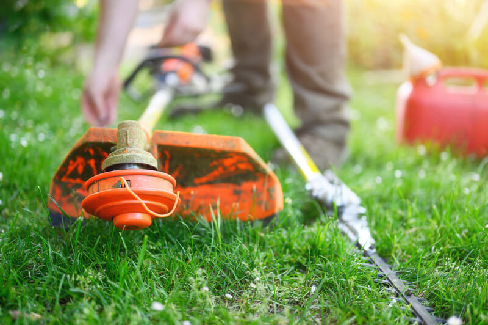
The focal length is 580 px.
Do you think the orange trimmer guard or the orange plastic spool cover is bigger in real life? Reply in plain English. The orange trimmer guard, by longest dimension.
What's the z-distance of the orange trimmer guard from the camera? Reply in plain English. The camera is 82.4 cm from the orange trimmer guard.
